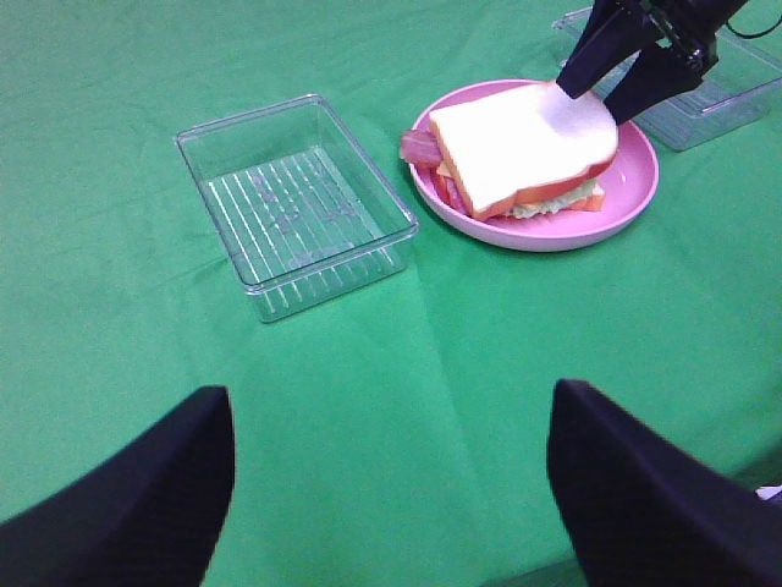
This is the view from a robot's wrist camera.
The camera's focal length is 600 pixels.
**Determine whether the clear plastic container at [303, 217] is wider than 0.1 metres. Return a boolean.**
True

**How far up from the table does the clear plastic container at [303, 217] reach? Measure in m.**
~0.048 metres

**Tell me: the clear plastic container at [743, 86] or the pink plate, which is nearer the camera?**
The pink plate

